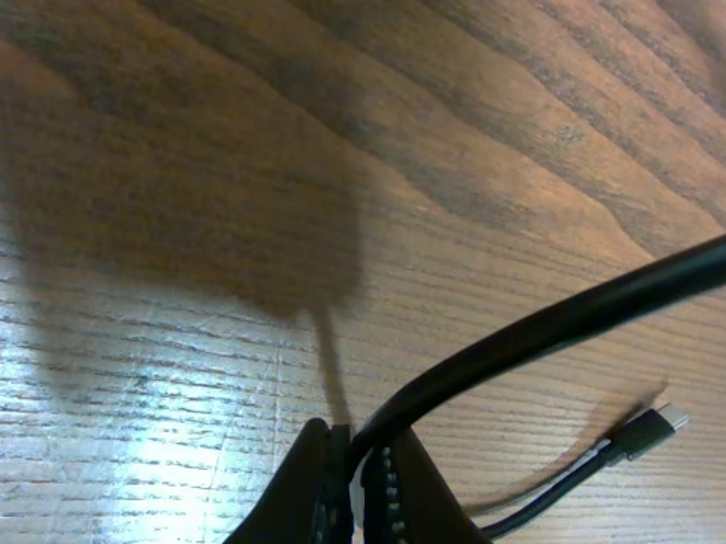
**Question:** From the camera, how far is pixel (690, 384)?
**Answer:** 18.2 cm.

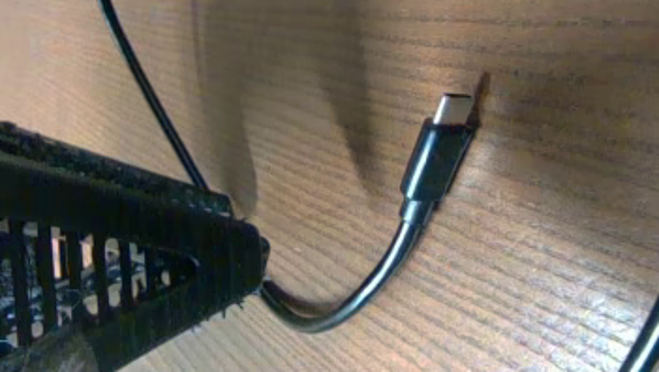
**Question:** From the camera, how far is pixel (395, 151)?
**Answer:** 15.0 cm.

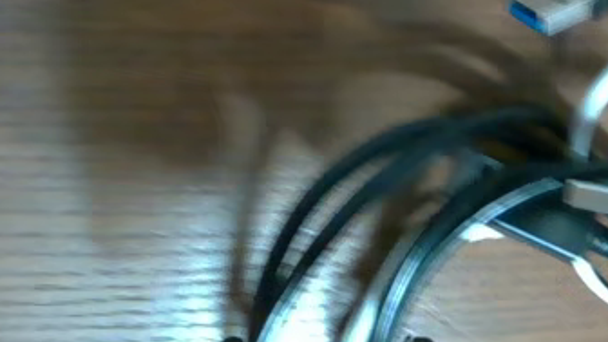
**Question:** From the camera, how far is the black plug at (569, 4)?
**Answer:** 11.6 cm.

